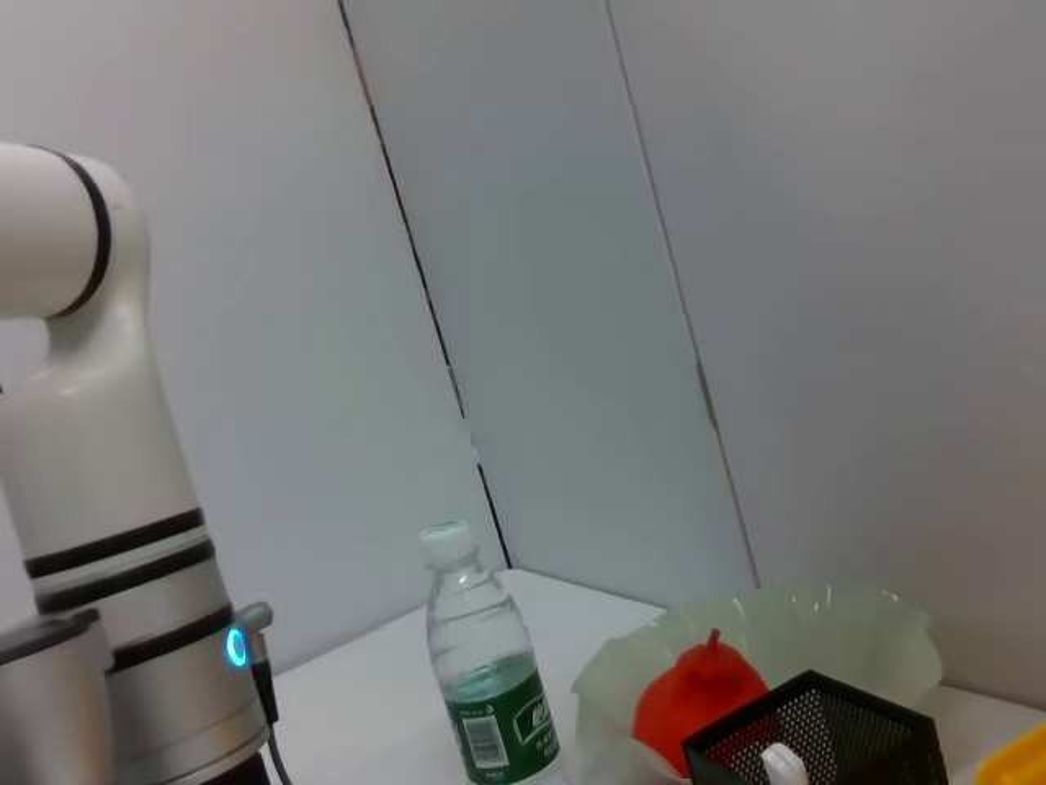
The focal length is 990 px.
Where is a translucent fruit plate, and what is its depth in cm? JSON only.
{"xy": [834, 628], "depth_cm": 64.1}
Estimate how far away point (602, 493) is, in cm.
87.6
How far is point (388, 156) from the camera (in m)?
1.02
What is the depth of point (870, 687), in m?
0.61
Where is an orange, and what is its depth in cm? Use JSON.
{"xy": [695, 695], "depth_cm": 56.0}
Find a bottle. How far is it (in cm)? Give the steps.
Position in the image: (482, 689)
Endpoints: (434, 669), (530, 642)
Size in pixels = sqrt((530 - 434)^2 + (669 - 642)^2) = 100 px
Actual size ≈ 5.9 cm
Depth = focal length * actual size / size in pixels = 990 * 5.9 / 100 = 58.4 cm
